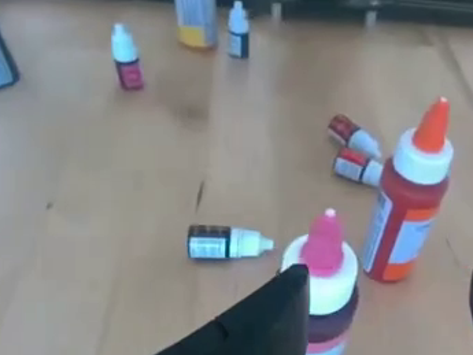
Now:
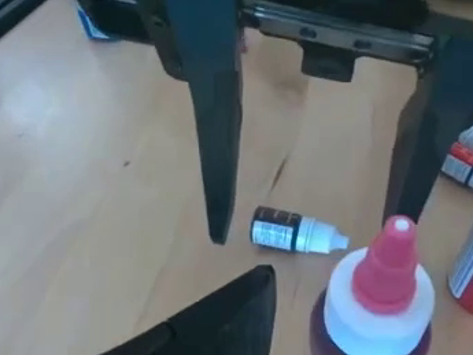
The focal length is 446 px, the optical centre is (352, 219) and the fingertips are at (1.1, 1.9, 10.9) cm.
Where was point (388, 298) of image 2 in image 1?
[326, 265]
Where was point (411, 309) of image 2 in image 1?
[342, 271]
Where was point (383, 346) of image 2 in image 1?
[325, 300]
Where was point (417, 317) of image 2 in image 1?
[347, 278]
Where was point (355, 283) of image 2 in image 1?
[303, 258]
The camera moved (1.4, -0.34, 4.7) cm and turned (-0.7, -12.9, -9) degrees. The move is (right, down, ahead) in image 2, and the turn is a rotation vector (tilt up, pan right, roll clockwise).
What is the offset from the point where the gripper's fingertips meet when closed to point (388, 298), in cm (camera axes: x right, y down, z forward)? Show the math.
Match in image 1: (326, 265)
Lens distortion: small
Corrected for the turn = (326, 265) rotated by (0.7, 12.9, 9) degrees = (420, 263)
Disparity in y = 263 − 298 = -35 px
Pixels from centre = 263 − 219 = 44 px
Depth = (focal length × move down − pixels from centre × move ahead) ÷ disparity = (446 × (-0.34) − 44 × 4.7) ÷ (-35) = (-151.64 − 206.8) ÷ (-35) = -358.44 ÷ (-35) = 10.2 cm
Right of the camera = (x − centre x) × depth ÷ focal length = (388 − 352) × 10.2 ÷ 446 = 0.8 cm
Down from the camera = (y − centre y) × depth ÷ focal length = (298 − 219) × 10.2 ÷ 446 = 1.8 cm
Offset = (right, down, depth) − fingertips = (0.8, 1.8, 10.2) − (1.1, 1.9, 10.9) = (-0.3, -0.1, -0.7) cm
Between the fingers? yes
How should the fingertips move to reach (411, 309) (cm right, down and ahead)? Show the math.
Match in image 1: (342, 271)
Lens distortion: small
Corrected for the turn = (342, 271) rotated by (0.7, 12.9, 9) degrees = (435, 272)
Disparity in y = 272 − 309 = -37 px
Pixels from centre = 272 − 219 = 53 px
Depth = (focal length × move down − pixels from centre × move ahead) ÷ disparity = (446 × (-0.34) − 53 × 4.7) ÷ (-37) = (-151.64 − 249.1) ÷ (-37) = -400.74 ÷ (-37) = 10.8 cm
Right of the camera = (x − centre x) × depth ÷ focal length = (411 − 352) × 10.8 ÷ 446 = 1.4 cm
Down from the camera = (y − centre y) × depth ÷ focal length = (309 − 219) × 10.8 ÷ 446 = 2.2 cm
Offset = (right, down, depth) − fingertips = (1.4, 2.2, 10.8) − (1.1, 1.9, 10.9) = (0.3, 0.3, -0.1) cm
Between the fingers? yes
